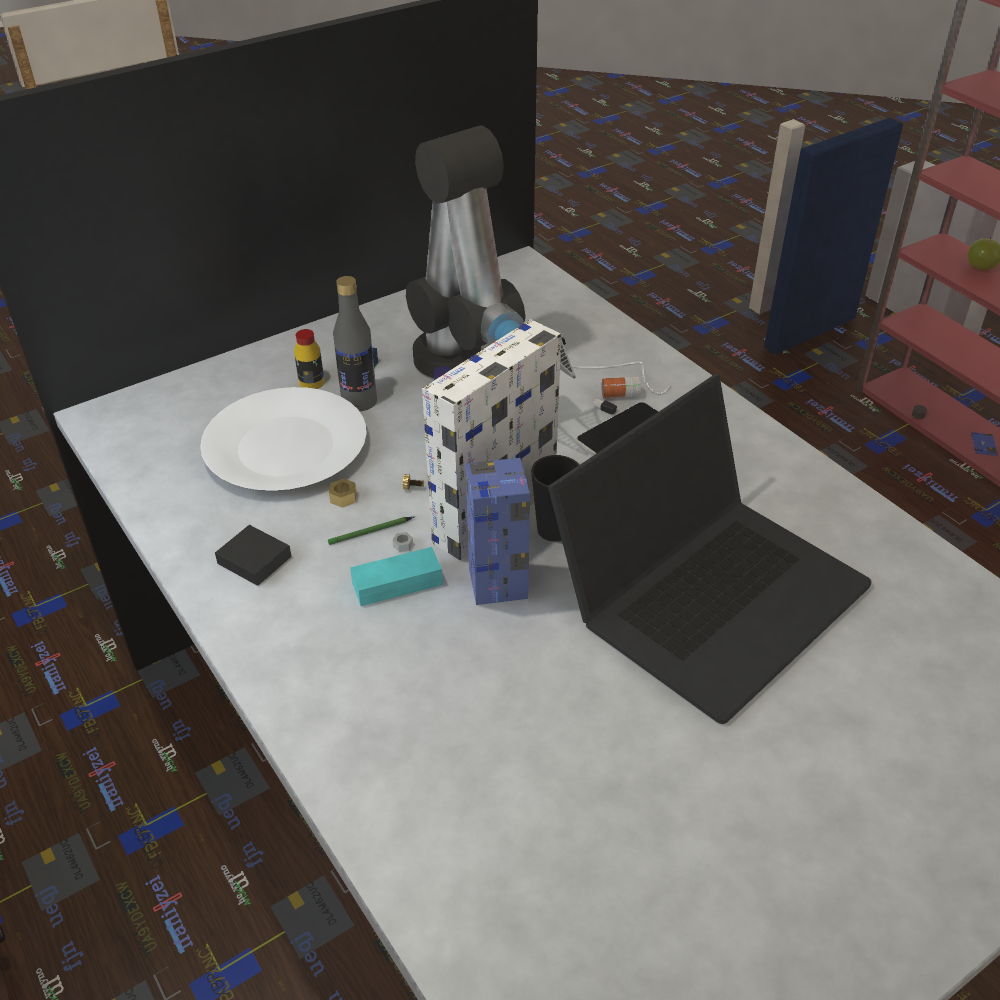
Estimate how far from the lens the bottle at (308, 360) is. 185 cm, roughly.
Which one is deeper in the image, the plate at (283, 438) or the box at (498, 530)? It's the plate.
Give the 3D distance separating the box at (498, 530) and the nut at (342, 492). The distance is about 36 cm.
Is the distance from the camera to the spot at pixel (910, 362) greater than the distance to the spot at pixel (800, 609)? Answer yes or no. Yes
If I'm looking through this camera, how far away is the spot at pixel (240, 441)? It's roughly 178 cm from the lens.
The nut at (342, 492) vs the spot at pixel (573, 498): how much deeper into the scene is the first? The nut at (342, 492) sits 28 cm further back.
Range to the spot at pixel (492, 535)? Approximately 144 cm.
